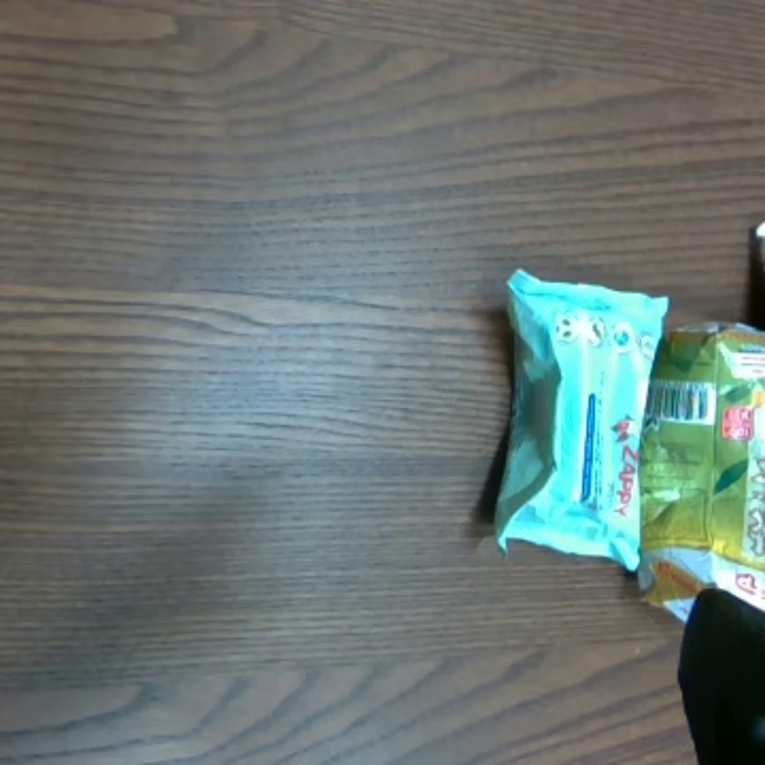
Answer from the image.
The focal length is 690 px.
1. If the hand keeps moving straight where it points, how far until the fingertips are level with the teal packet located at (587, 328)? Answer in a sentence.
Along the gripper's pointing direction, the teal packet located at (587, 328) lies ahead of the fingertips by 21 cm.
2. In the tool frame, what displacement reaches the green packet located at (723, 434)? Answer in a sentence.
In the end effector's frame, the offset from the fingertips to the green packet located at (723, 434) is 19 cm right, 9 cm down and 20 cm forward.
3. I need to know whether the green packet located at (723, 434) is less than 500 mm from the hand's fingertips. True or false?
True
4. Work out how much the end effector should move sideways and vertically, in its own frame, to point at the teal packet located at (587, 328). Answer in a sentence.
To line the gripper up with the teal packet located at (587, 328) in its own frame, it should move 12 cm right and 4 cm down.
